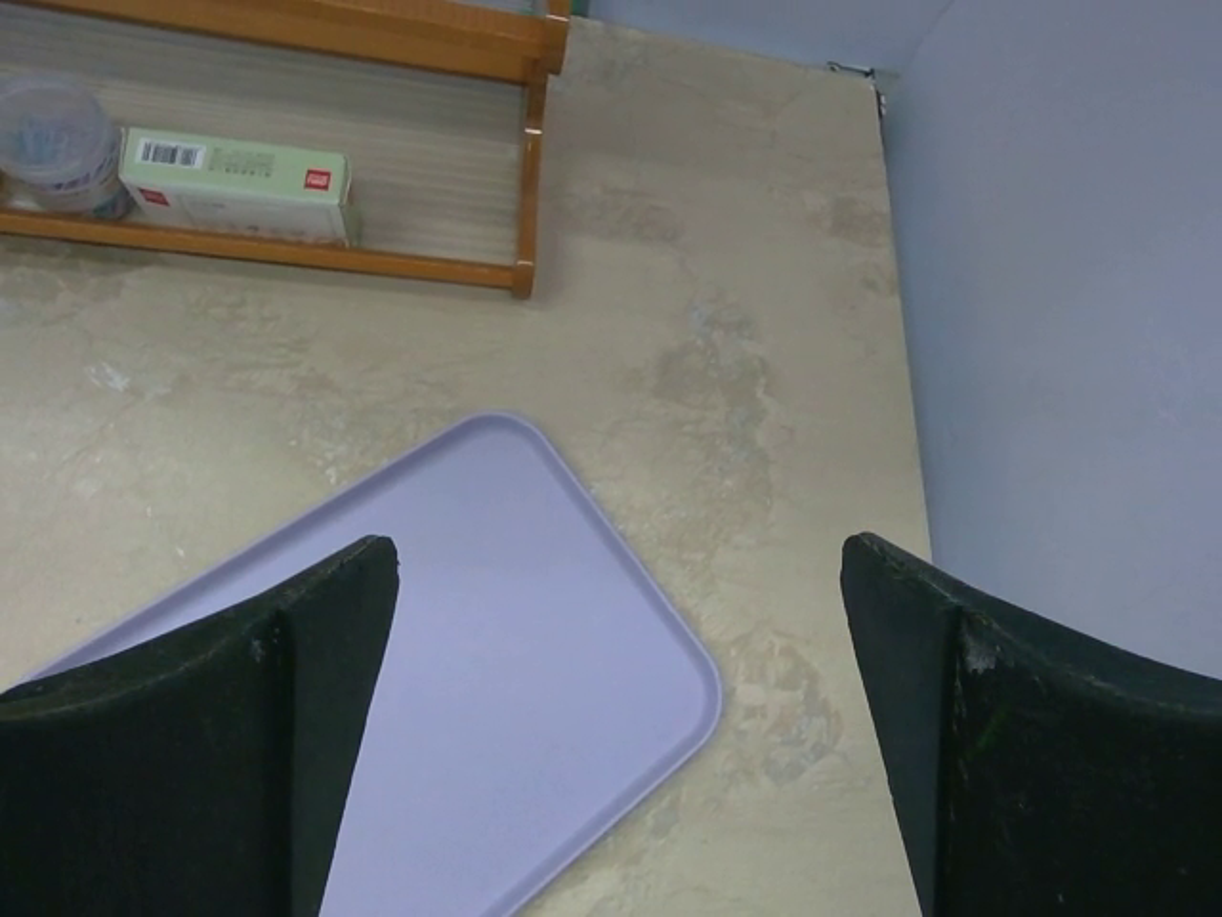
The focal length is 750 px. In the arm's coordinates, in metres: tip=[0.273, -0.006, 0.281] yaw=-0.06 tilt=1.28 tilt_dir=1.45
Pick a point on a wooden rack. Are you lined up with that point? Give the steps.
Wooden rack: pixel (440, 37)
Where the gripper would land if lowered vertically: (520, 687)
Offset right in the picture: about -0.061 m
Offset up in the picture: about 0.274 m
Picture right, in the arm's axes = (cos(yaw), sin(yaw)) = (cos(-0.06), sin(-0.06)) = (0.998, -0.060)
Picture up, in the arm's axes = (-sin(yaw), cos(yaw)) = (0.060, 0.998)
Move = offset right * picture right + offset up * picture up = -0.061 * (0.998, -0.060) + 0.274 * (0.060, 0.998) = (-0.044, 0.277) m
New position = tip + move = (0.273, -0.006) + (-0.044, 0.277) = (0.229, 0.271) m
Distance to move = sqrt((-0.044)^2 + 0.277^2) = 0.280 m
Lined up (within 0.02 m)? 0.280 >= 0.02, so no
